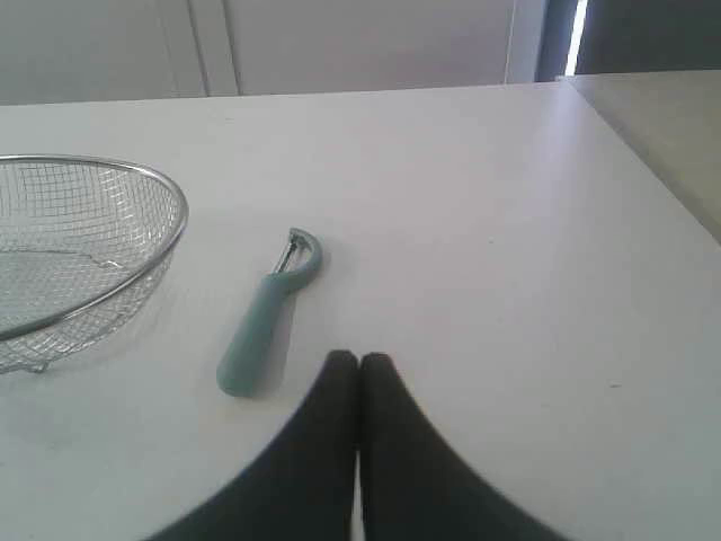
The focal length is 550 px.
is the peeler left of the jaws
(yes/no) yes
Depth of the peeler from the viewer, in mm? The peeler sits about 353 millimeters away.
